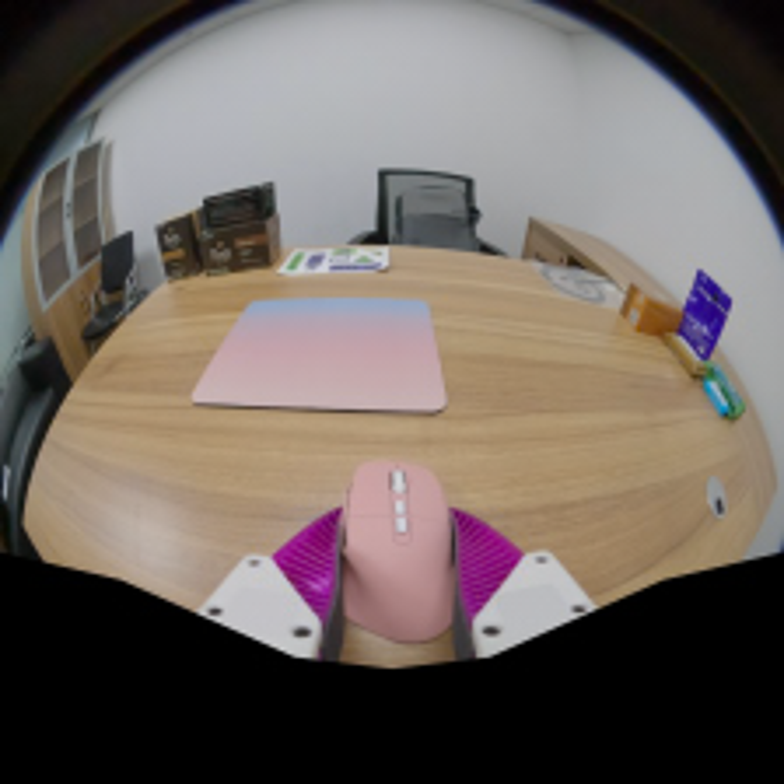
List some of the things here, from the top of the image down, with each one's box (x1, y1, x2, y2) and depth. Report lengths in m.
- black mesh office chair: [350, 168, 504, 256]; 1.048 m
- brown black box: [192, 210, 280, 276]; 0.489 m
- brown black box: [154, 214, 203, 280]; 0.456 m
- colorful paper sheet: [276, 248, 388, 276]; 0.546 m
- pink blue mouse pad: [192, 298, 444, 413]; 0.331 m

